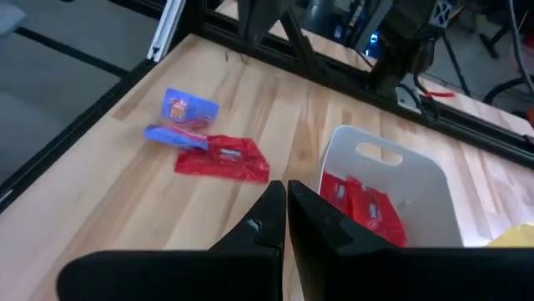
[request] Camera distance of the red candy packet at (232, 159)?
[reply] approximately 33.0 cm
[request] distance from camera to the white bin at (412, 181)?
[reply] approximately 33.3 cm
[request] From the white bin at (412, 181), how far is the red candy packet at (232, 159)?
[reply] approximately 22.4 cm
